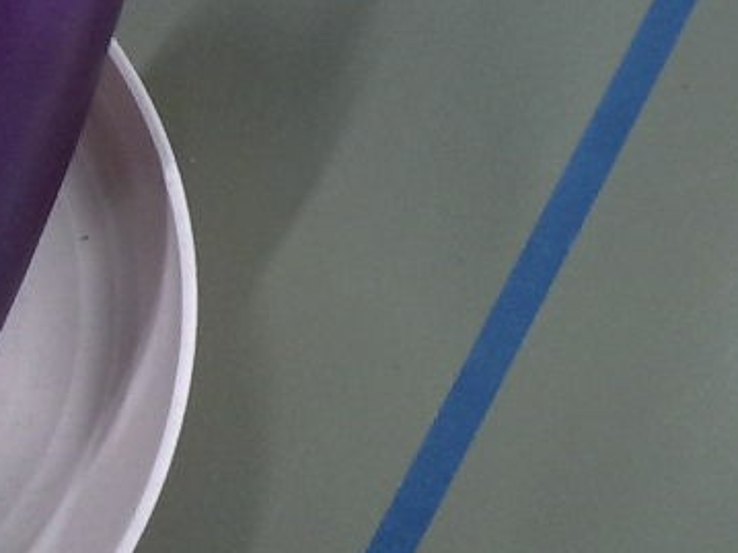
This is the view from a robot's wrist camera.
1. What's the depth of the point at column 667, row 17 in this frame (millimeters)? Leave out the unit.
241
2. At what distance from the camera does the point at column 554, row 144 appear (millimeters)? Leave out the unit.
235
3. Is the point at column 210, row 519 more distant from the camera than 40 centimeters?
No
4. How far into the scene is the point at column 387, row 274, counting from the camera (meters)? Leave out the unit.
0.228
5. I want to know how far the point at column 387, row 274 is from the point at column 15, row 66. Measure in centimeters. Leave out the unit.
9.9
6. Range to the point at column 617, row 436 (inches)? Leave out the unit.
9.1
